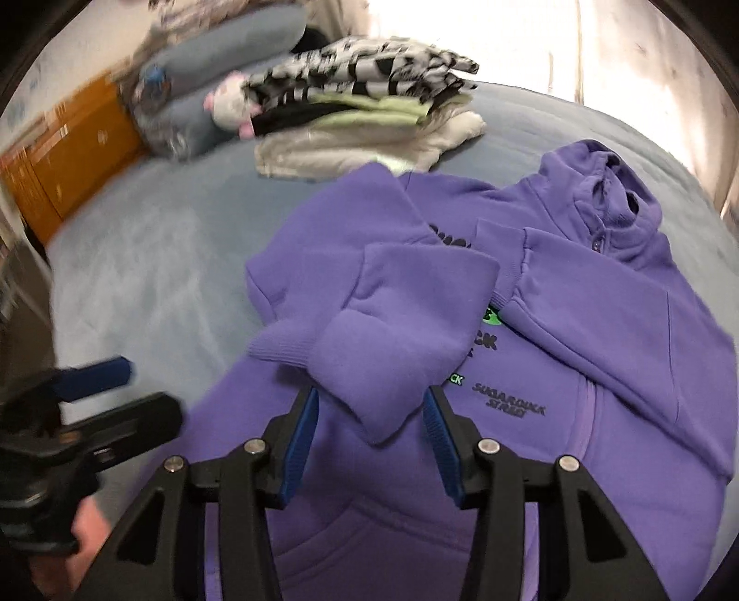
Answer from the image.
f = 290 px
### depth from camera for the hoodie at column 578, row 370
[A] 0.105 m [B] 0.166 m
B

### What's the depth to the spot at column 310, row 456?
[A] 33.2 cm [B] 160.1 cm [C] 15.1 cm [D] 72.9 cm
C

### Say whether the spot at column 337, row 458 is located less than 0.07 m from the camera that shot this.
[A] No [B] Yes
A

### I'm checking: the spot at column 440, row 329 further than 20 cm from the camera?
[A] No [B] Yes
A

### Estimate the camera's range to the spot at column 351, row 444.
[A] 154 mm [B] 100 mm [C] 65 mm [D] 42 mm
A

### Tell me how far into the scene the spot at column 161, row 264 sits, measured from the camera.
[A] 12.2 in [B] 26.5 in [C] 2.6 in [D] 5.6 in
A

